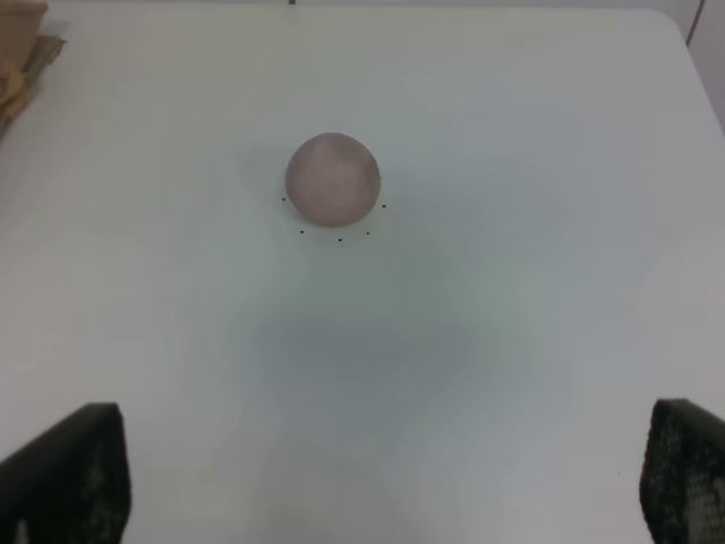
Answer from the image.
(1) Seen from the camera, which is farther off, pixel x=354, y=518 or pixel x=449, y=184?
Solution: pixel x=449, y=184
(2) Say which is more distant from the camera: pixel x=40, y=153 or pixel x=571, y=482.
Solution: pixel x=40, y=153
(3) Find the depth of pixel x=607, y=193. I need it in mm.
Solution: around 522 mm
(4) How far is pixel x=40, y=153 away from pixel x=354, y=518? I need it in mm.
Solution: around 378 mm
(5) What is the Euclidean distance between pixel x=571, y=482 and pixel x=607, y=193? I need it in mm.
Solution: around 240 mm
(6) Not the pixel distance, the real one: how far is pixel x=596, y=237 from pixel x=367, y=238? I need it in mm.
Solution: around 162 mm
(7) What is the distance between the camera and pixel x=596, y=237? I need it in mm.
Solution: around 491 mm
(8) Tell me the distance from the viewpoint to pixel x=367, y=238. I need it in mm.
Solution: around 488 mm
